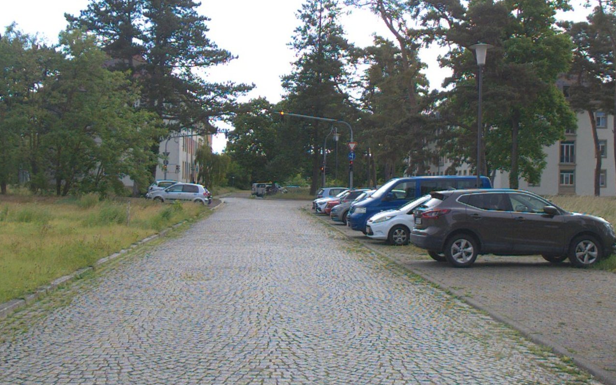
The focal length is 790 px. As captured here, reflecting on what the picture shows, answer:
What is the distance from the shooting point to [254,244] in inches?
808

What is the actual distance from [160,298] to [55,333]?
2.49m

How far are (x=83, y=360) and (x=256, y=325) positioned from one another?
2185mm

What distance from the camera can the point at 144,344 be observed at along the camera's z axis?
294 inches

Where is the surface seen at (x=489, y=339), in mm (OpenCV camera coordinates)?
(1946, 1502, 8535)

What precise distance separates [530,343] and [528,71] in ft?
174

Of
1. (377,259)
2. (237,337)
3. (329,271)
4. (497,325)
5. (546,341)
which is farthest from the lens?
(377,259)

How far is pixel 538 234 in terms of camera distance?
54.6 ft

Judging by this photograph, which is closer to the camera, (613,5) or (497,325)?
(497,325)

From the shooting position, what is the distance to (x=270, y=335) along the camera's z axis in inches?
315

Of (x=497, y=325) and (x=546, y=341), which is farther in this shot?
(x=497, y=325)

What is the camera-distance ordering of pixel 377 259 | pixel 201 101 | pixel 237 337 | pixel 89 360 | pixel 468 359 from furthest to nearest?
pixel 201 101, pixel 377 259, pixel 237 337, pixel 468 359, pixel 89 360

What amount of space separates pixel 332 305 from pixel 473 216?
7.14 meters

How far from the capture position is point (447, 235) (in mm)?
16483

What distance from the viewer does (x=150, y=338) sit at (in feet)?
25.8

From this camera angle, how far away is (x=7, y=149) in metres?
44.3

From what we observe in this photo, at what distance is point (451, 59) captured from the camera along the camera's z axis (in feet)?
156

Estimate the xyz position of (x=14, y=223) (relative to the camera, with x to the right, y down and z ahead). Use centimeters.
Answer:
(-931, 94, 2461)

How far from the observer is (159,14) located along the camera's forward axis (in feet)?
215

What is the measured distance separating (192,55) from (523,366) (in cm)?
6299

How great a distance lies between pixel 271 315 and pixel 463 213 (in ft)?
26.5

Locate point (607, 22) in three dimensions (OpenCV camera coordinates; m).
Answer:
(27.11, -14.71, 71.86)

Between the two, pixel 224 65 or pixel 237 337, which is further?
pixel 224 65
